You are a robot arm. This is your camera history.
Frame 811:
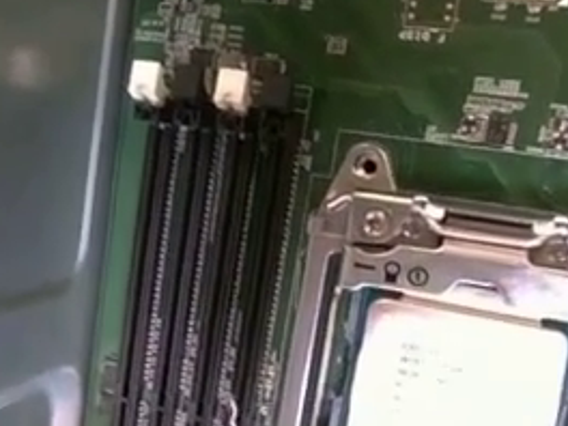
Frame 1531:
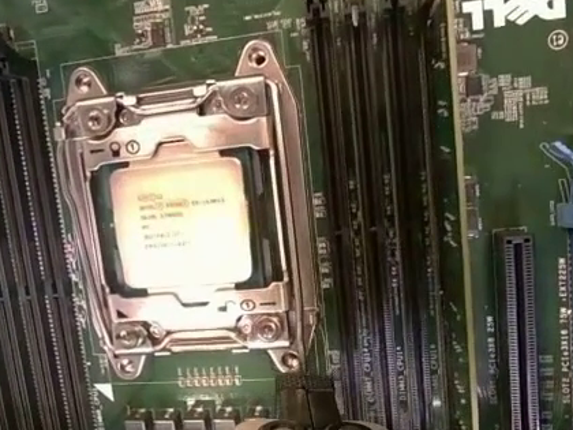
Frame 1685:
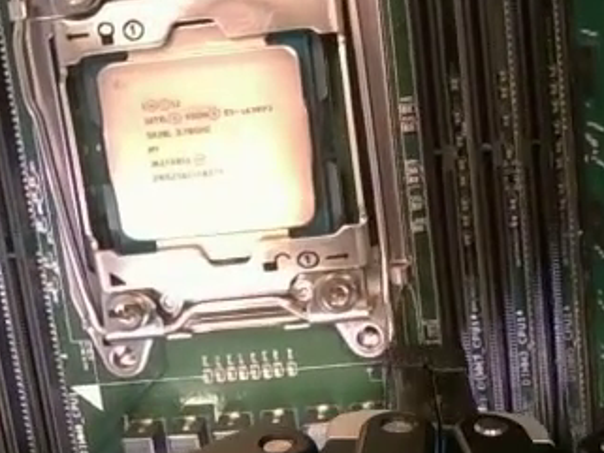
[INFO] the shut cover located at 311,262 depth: 16.0 centimetres
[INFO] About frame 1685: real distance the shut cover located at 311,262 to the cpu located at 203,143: 3.3 centimetres
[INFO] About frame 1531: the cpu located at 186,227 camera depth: 16.1 centimetres
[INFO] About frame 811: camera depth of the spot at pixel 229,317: 20.8 centimetres
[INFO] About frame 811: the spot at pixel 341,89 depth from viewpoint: 20.2 centimetres
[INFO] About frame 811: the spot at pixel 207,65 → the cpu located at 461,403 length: 9.7 centimetres
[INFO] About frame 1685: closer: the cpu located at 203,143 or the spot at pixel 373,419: the spot at pixel 373,419
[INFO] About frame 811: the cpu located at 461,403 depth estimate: 18.9 centimetres
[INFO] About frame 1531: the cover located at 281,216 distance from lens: 16.1 centimetres
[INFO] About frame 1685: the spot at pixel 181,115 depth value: 15.3 centimetres
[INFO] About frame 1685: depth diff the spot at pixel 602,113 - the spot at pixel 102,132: -2.9 centimetres
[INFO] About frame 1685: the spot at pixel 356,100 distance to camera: 15.1 centimetres
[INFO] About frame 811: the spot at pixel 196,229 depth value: 20.7 centimetres
